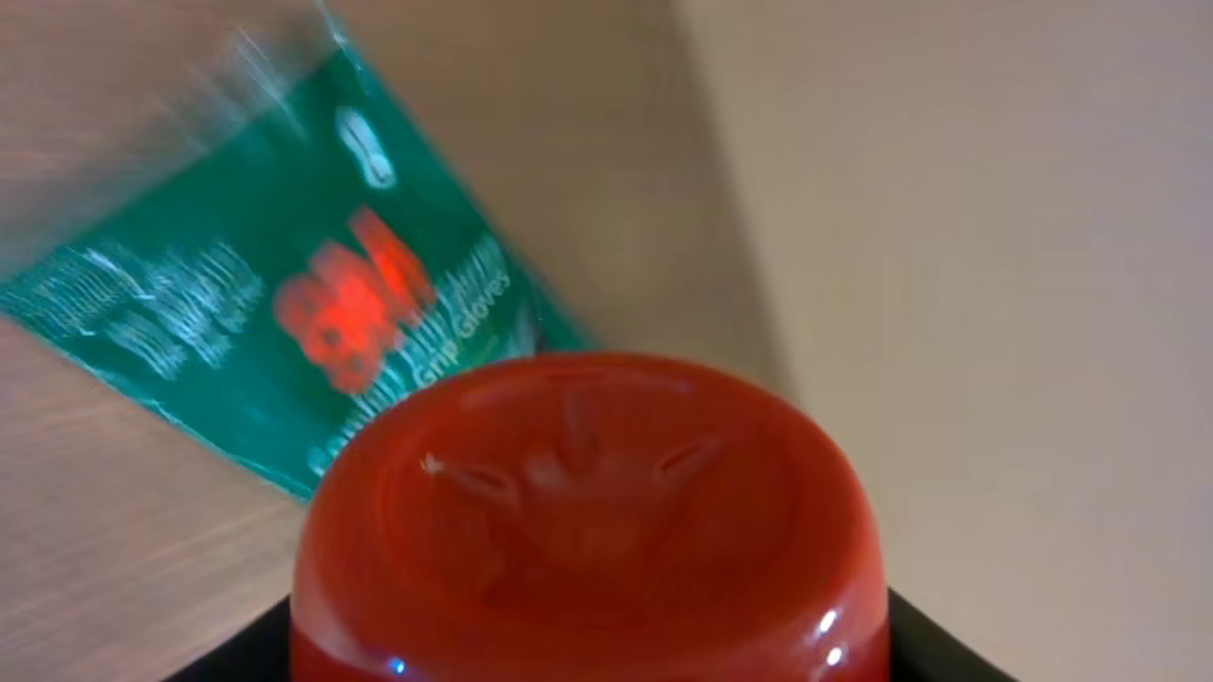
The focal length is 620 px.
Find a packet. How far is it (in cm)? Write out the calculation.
Pixel: (300, 281)
Endpoints: (144, 406), (445, 167)
Size in the image = √((445 - 144)² + (406 - 167)²) = 384 px
Physical size ≈ 14.3 cm
Depth = focal length · physical size / size in the image = 620 · 14.3 / 384 = 23.1 cm
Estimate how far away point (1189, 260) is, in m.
0.352
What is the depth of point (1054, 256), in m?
0.386
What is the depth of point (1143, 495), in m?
0.394
